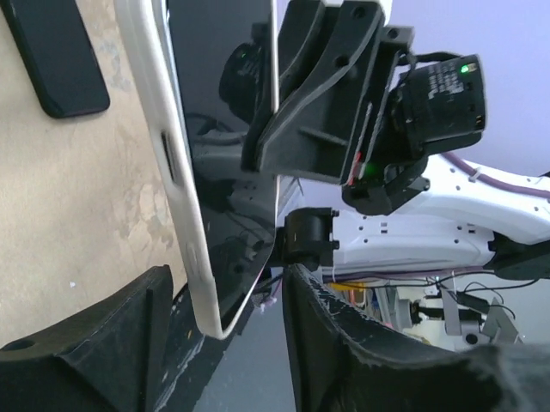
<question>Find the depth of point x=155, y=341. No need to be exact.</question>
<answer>Approximately 116 millimetres</answer>
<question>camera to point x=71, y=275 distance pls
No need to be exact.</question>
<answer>Approximately 317 millimetres</answer>
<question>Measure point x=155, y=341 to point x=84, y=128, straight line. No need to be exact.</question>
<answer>Approximately 303 millimetres</answer>
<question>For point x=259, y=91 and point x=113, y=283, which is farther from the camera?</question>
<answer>Point x=113, y=283</answer>
